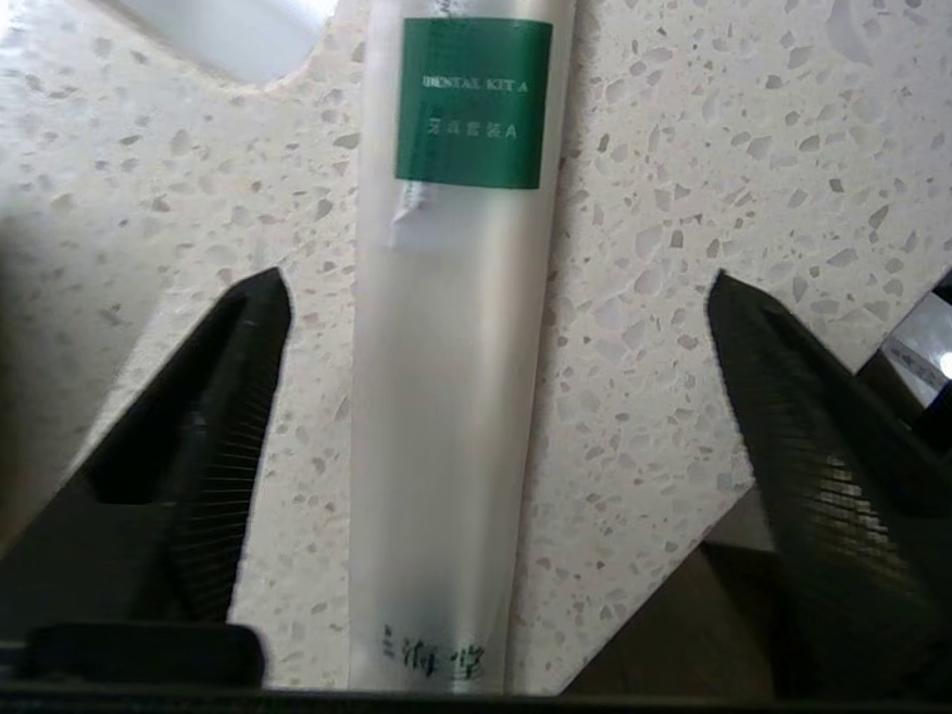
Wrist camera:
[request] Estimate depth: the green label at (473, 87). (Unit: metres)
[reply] Estimated at 0.122 m.
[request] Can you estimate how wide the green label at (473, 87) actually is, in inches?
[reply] Just about 1.0 in.
